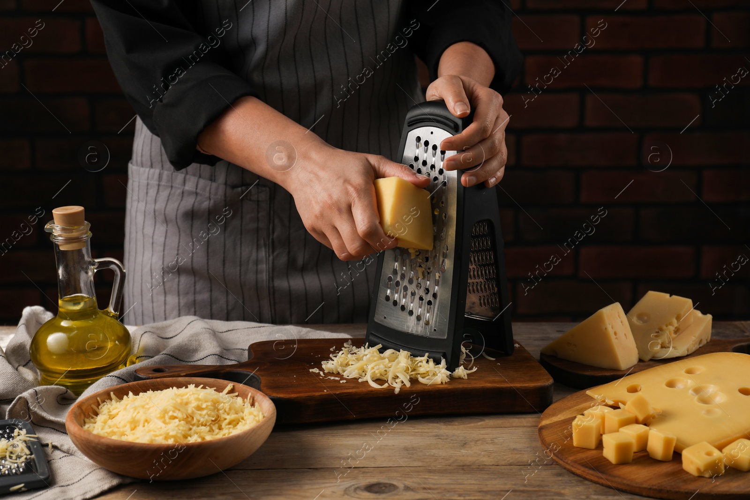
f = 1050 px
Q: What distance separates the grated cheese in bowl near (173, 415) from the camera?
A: The grated cheese in bowl near (173, 415) sits about 84.7 centimetres away.
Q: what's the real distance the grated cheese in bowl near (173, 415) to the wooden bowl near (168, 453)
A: The distance is about 4.4 centimetres.
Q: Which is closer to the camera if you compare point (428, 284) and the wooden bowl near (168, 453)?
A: The wooden bowl near (168, 453), I think.
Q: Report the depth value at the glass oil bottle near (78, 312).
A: Estimated at 97.2 centimetres.
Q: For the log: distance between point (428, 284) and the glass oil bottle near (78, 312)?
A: Straight line: 33.0 centimetres.
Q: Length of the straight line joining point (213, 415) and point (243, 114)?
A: ~32.5 centimetres
